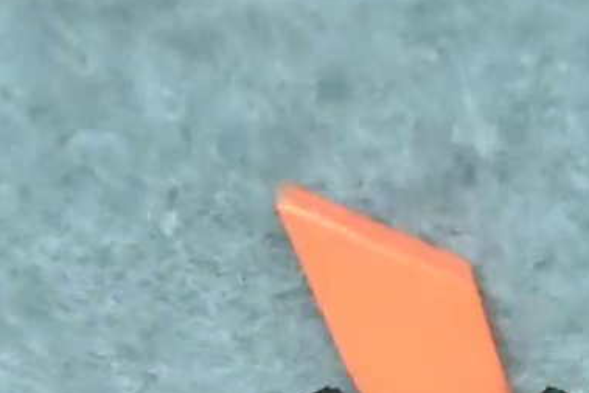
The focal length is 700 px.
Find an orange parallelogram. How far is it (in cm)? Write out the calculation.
Location: (397, 297)
Endpoints: (343, 358), (481, 298)
Span in pixels = sqrt((481 - 343)^2 + (358 - 298)^2) = 150 px
Physical span ≈ 2.6 cm
Distance from the camera = focal length * physical span / span in pixels = 700 * 2.6 / 150 = 12.1 cm
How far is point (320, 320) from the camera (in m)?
0.13
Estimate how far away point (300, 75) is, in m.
0.11
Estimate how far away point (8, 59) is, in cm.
10.8
